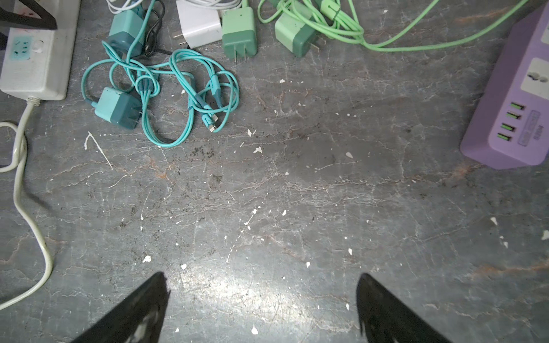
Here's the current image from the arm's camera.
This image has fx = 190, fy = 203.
- To keep away from the teal plug located at (119, 108), should the gripper head left or head right?
- Right
- As seen in the frame, should the teal plug located at (119, 108) be carried up or down to reach the white adapter located at (197, 26)?
- Up
- To line up with the white adapter located at (197, 26), should the gripper sidestep left or right?
- Left
